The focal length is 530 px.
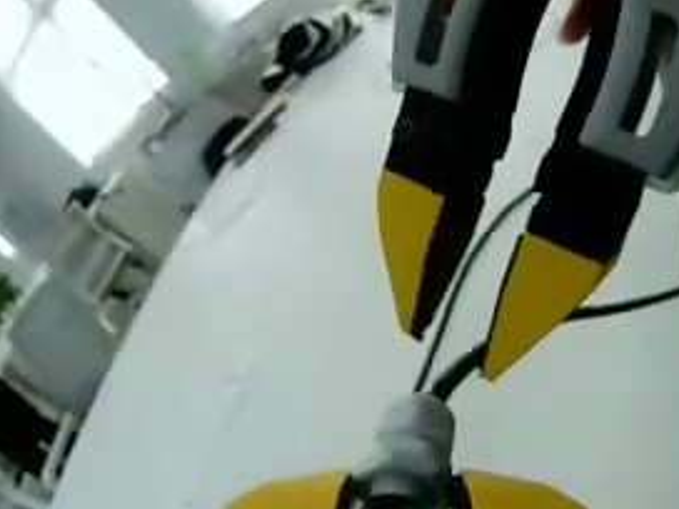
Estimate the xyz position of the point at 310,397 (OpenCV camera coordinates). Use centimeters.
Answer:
(-3.6, 16.8, 60.4)

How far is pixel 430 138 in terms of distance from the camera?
12.0 centimetres

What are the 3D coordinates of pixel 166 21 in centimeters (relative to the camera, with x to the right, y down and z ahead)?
(-106.8, -136.8, 281.9)

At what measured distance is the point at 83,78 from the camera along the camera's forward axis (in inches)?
132.25

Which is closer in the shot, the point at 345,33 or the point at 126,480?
the point at 126,480

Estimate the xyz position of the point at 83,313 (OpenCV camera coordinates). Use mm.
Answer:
(-776, 180, 1458)

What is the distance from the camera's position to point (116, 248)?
3.277 metres

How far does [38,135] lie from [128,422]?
3990 mm

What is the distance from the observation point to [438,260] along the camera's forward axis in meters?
0.129

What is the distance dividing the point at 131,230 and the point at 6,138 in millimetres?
2087

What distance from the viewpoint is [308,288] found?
76.0 centimetres

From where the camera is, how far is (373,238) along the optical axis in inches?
28.64

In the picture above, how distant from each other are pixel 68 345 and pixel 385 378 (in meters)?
1.324

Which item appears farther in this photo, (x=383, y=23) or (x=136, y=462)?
(x=383, y=23)

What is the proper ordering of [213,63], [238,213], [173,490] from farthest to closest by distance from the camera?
[213,63] > [238,213] > [173,490]

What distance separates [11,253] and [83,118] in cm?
229.0

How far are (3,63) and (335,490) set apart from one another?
4.593m

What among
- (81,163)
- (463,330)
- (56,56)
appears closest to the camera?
(463,330)

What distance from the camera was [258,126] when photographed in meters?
1.457

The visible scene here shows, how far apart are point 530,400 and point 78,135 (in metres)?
4.263

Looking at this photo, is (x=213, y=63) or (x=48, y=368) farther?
(x=213, y=63)

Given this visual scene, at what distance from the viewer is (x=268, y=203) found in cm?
107.5

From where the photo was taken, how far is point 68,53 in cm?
320.9
